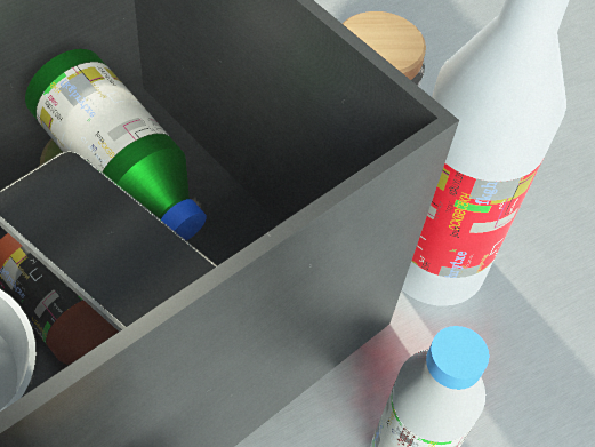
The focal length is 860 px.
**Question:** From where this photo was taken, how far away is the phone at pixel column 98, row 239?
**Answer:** roughly 53.2 centimeters

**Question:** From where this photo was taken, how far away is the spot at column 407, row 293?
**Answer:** roughly 63.6 centimeters

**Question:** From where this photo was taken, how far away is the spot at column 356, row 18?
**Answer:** roughly 59.5 centimeters

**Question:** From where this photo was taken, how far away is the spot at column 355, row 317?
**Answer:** roughly 55.2 centimeters

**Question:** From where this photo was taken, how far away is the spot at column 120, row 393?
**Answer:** roughly 38.2 centimeters

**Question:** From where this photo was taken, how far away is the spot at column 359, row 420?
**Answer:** roughly 57.8 centimeters

